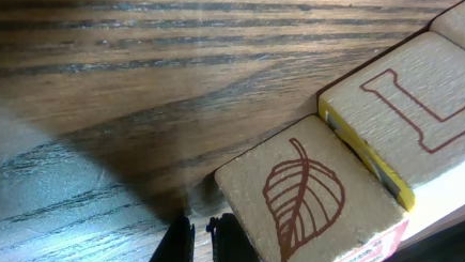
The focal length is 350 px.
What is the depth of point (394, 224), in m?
0.071
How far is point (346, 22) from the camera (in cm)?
6.8
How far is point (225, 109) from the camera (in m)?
0.070
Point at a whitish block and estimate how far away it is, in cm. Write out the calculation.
Location: (319, 214)
Opposite edges: (252, 242), (370, 174)
Apparent span = √((370 − 252)² + (242 − 174)²) = 136 px
Physical span ≈ 3.0 cm
Depth = focal length × physical span / apparent span = 350 × 3.0 / 136 = 7.7 cm
